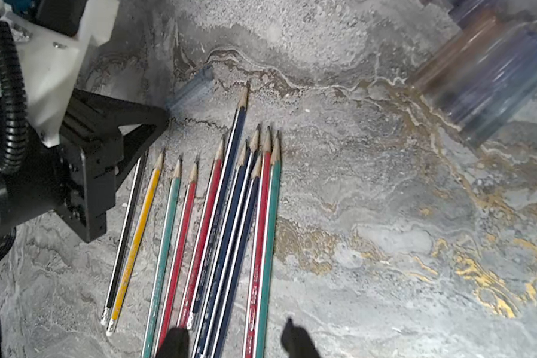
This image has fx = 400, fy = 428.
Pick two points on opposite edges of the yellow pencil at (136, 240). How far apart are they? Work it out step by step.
Physical span: about 17.9 cm
Edges: (109, 335), (163, 150)
Apparent span = sqrt((163 - 109)^2 + (335 - 150)^2) = 193 px
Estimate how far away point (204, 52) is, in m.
0.305
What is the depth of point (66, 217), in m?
0.272
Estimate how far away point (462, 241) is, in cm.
19.1
